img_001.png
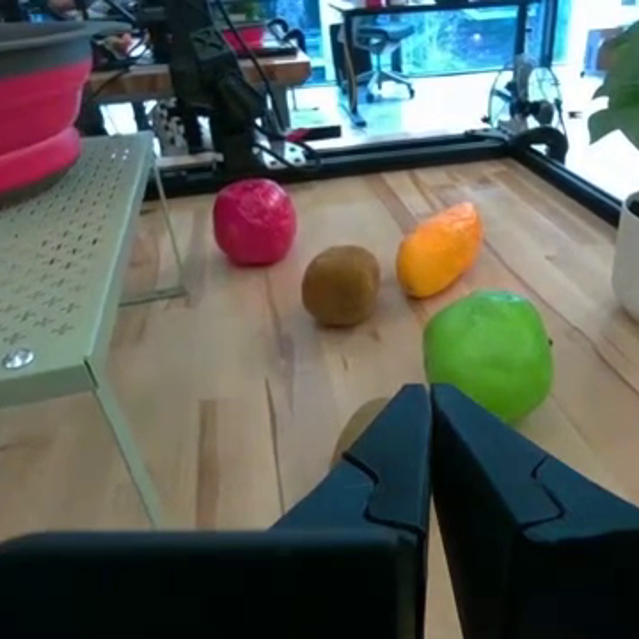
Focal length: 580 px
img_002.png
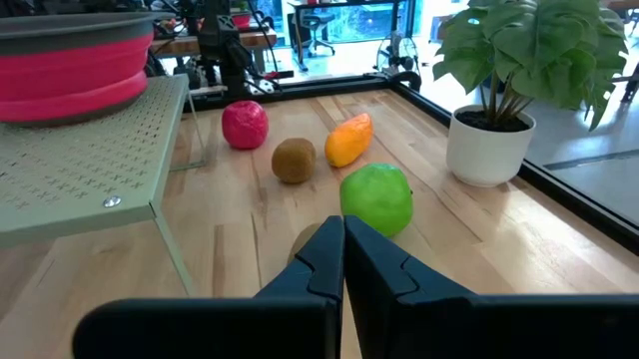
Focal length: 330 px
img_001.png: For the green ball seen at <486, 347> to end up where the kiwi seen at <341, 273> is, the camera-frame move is 86 mm left, 47 mm up and 112 mm forward.
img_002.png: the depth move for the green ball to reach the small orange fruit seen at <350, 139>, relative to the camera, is farther
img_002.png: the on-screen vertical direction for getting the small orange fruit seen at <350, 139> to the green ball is down
